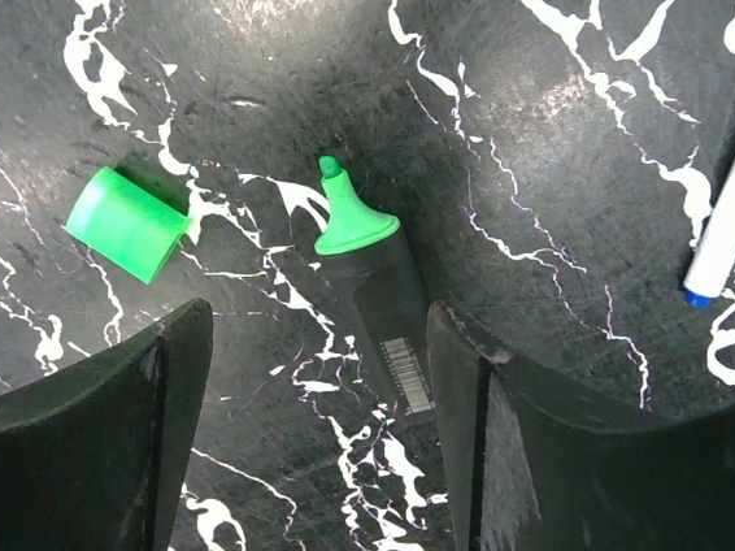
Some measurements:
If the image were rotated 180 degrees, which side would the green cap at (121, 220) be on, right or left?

Right.

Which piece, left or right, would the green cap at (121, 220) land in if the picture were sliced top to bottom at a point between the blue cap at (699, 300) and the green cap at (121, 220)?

Left.

